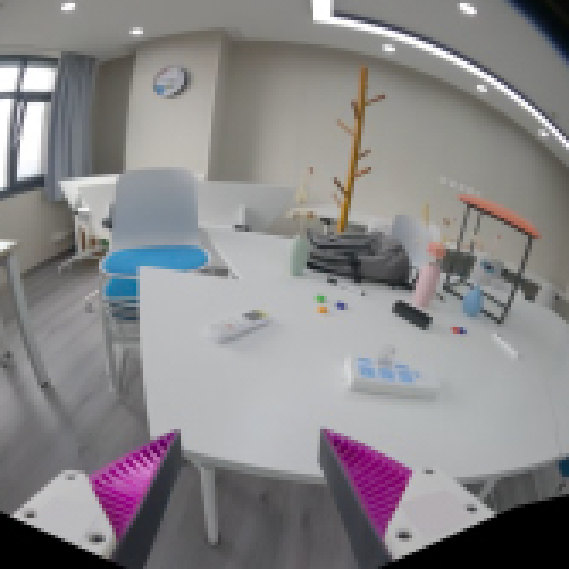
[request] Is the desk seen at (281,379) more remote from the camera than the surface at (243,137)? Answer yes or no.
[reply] No.
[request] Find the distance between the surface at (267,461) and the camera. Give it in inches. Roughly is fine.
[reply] 15 inches.
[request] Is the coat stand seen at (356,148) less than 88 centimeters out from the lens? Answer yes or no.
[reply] No.
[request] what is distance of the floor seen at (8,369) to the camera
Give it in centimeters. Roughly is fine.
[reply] 120 centimeters.
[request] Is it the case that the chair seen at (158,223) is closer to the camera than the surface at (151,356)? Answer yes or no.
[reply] No.
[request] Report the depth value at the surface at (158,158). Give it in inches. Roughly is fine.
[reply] 106 inches.
